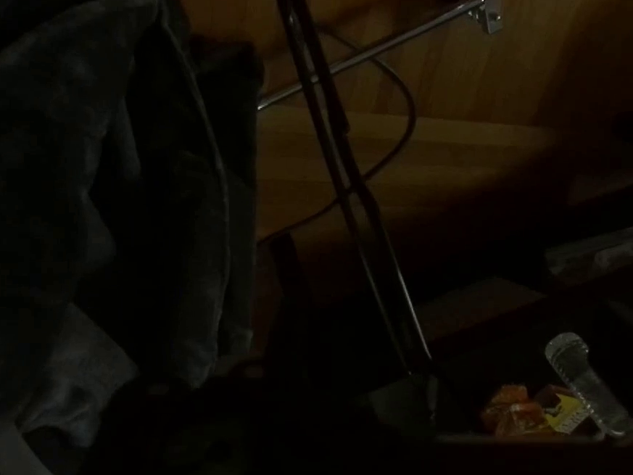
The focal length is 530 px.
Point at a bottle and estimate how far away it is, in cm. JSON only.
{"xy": [566, 349], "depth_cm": 86.9}
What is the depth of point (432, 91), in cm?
102.9
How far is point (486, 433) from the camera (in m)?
0.885
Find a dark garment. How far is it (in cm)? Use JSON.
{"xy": [67, 204], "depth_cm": 29.8}
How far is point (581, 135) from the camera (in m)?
1.203
